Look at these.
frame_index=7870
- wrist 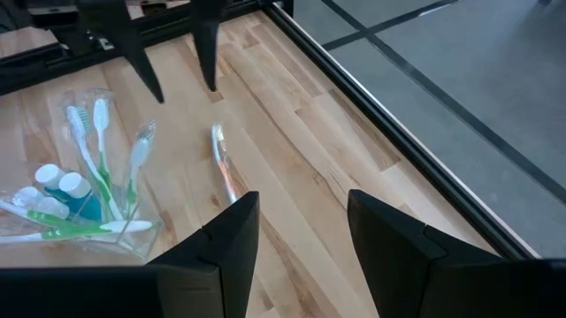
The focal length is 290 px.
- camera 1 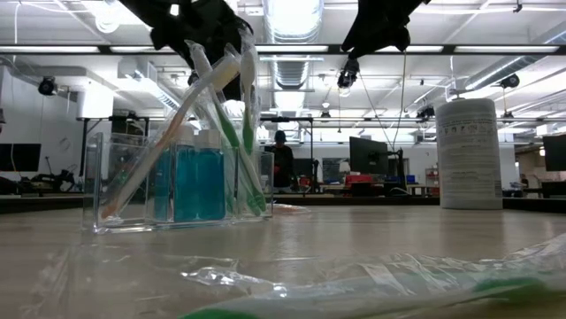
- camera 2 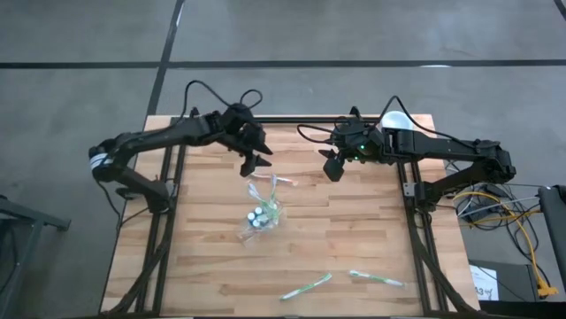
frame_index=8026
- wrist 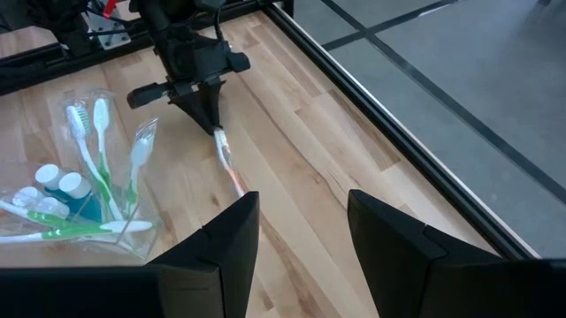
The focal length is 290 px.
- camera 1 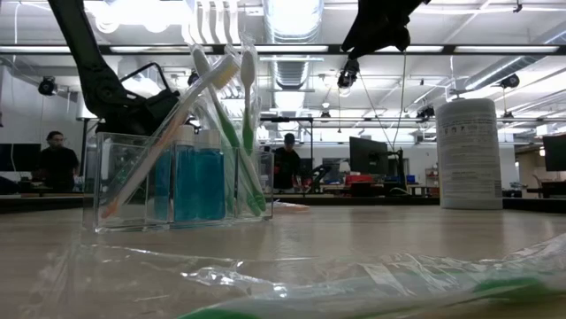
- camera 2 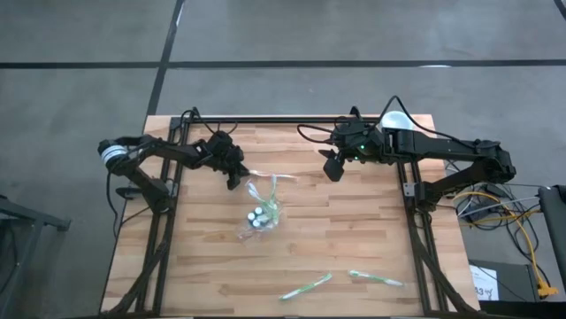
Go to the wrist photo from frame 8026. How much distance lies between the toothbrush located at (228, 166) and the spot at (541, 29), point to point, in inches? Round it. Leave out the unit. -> 104
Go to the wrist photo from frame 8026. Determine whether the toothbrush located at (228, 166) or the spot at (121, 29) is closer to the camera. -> toothbrush located at (228, 166)
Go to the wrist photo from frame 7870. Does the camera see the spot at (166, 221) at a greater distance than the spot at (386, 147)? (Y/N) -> N
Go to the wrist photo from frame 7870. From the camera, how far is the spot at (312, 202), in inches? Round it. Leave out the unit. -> 16
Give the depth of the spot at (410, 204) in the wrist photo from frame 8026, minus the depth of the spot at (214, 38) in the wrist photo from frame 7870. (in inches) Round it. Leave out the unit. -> 6
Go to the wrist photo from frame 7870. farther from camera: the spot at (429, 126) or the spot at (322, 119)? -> spot at (429, 126)
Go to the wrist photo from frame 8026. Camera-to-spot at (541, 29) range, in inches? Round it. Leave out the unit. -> 79
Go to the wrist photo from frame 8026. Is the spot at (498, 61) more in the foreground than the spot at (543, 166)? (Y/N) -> N
